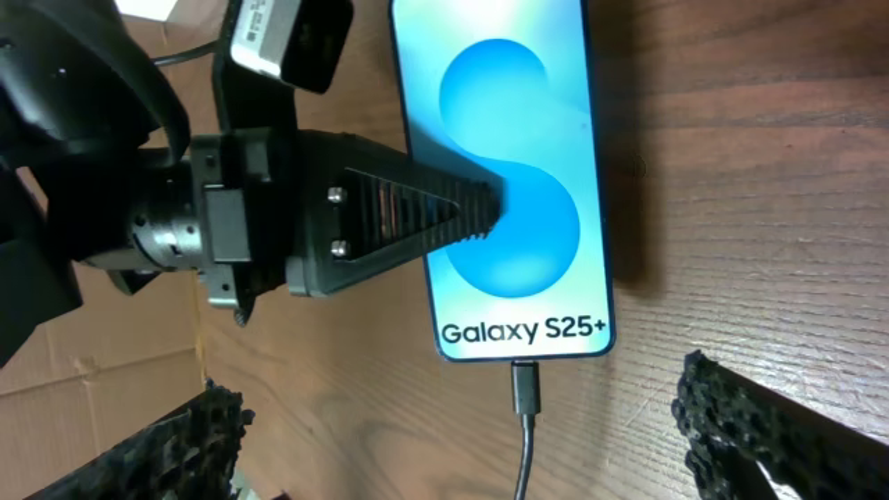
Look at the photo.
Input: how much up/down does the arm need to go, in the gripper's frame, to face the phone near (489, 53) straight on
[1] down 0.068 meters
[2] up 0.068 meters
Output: [2]
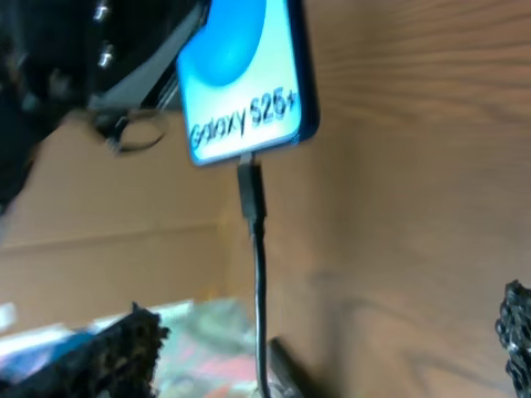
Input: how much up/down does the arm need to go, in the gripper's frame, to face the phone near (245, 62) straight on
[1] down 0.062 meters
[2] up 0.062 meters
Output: [2]
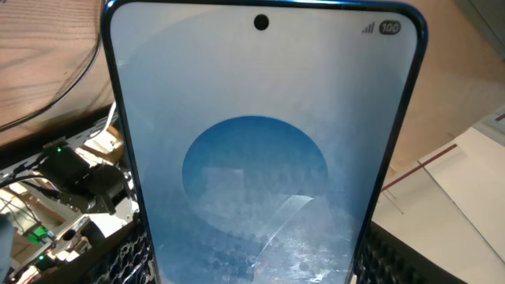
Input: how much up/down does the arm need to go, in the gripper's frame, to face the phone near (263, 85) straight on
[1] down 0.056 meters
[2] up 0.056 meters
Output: [2]
